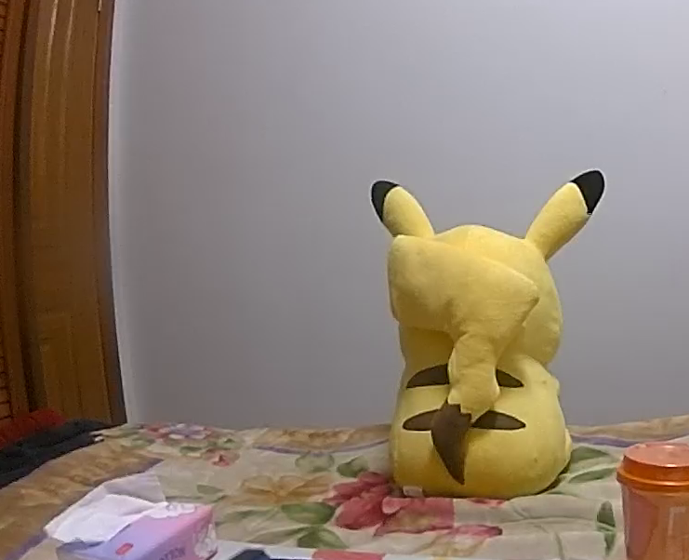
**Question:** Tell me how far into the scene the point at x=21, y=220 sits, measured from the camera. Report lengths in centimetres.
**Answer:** 115 cm.

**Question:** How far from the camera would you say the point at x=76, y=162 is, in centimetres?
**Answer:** The depth is 206 cm.

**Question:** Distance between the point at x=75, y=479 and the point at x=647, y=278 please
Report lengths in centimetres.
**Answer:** roughly 145 cm

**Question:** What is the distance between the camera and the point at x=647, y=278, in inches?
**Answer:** Close to 67 in.

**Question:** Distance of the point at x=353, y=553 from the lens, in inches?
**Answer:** Looks like 26 in.

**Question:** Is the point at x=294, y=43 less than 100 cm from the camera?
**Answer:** No.

